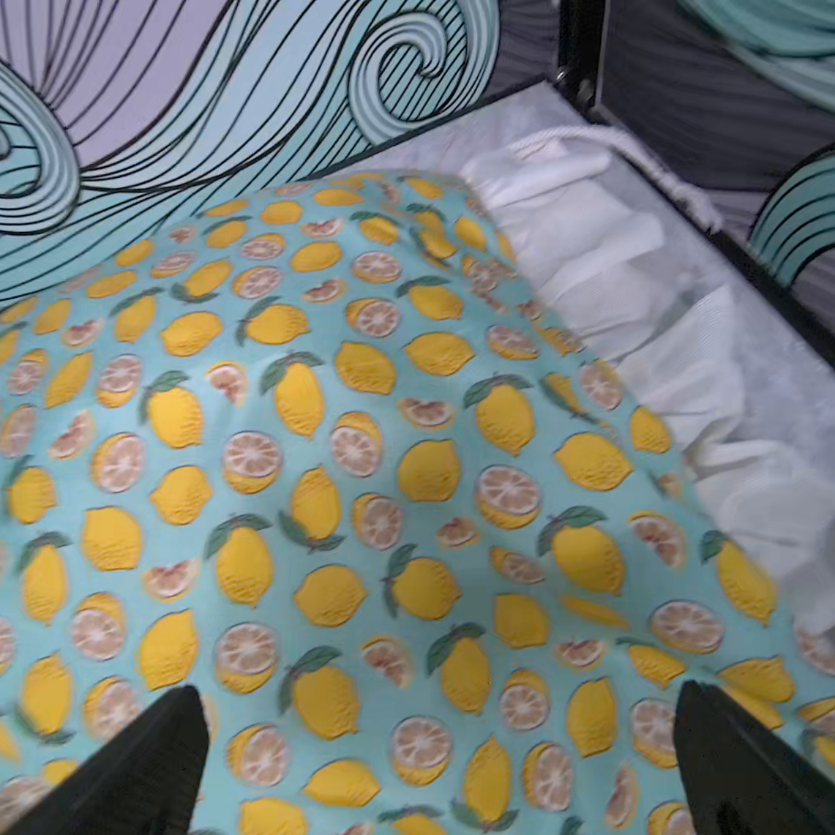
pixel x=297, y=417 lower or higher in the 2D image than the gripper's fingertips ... higher
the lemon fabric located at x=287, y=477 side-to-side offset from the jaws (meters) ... left by 0.046
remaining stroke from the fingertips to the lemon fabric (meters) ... 0.083
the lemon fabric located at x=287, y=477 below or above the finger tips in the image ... above
